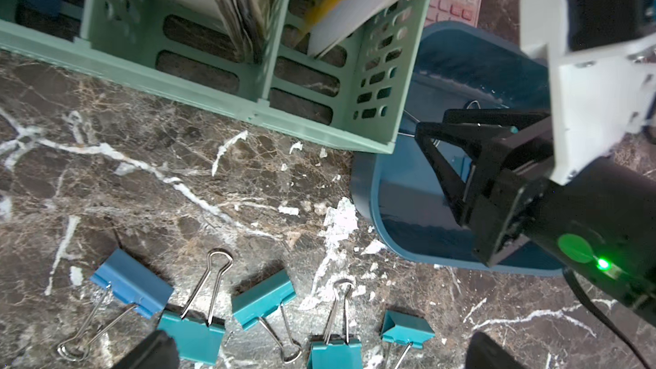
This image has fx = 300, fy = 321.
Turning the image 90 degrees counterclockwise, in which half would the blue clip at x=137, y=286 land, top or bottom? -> bottom
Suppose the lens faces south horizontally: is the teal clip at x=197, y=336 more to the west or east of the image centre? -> east
